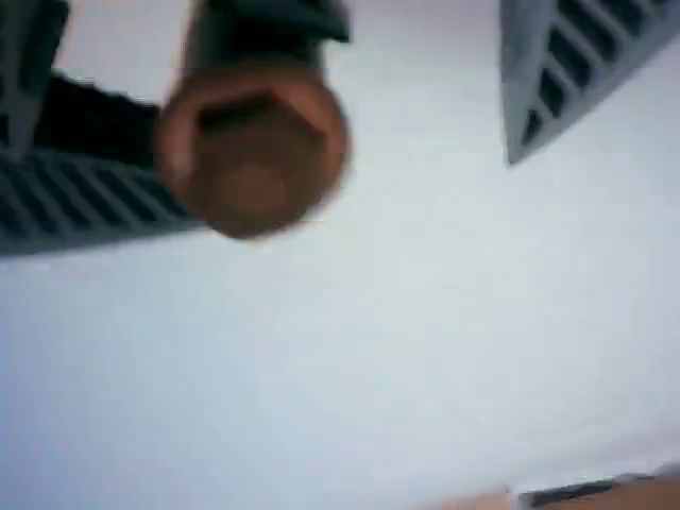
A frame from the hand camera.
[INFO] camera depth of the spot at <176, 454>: 20.1 cm.
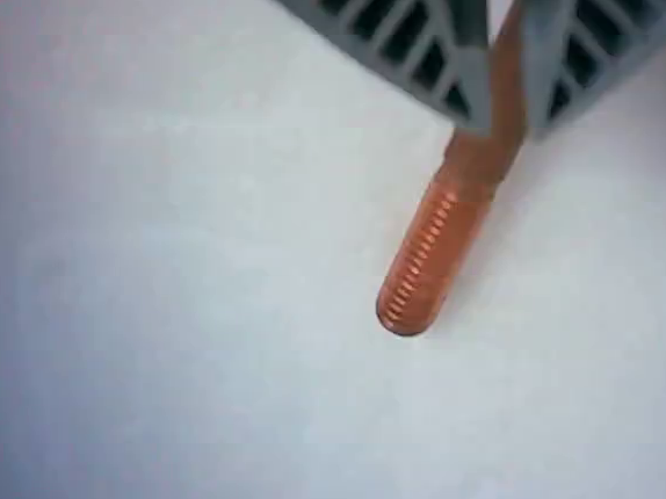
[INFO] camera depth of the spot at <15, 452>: 14.0 cm.
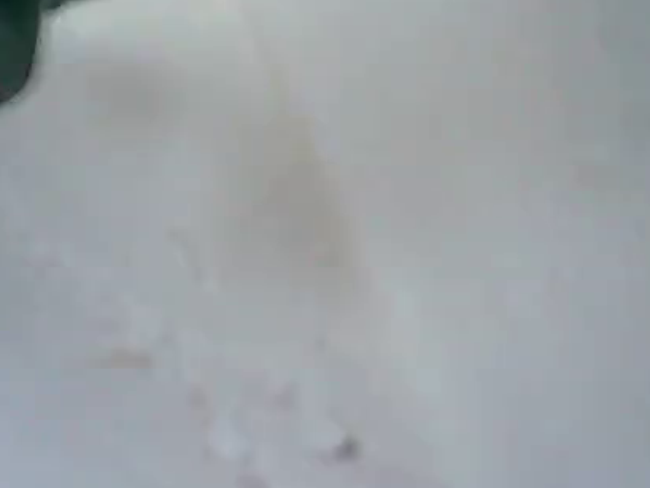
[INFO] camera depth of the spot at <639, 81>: 14.9 cm.
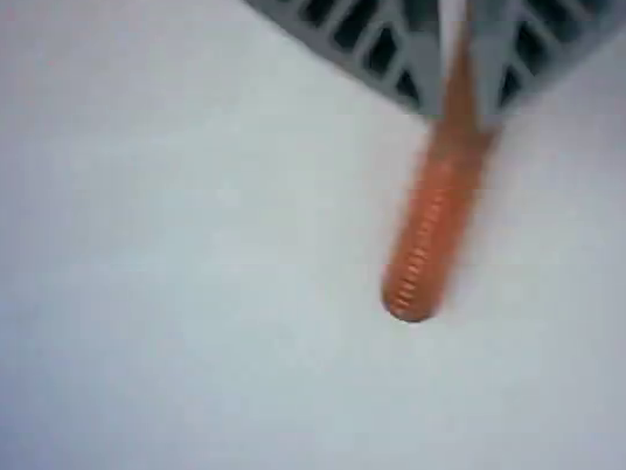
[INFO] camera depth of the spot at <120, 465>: 15.3 cm.
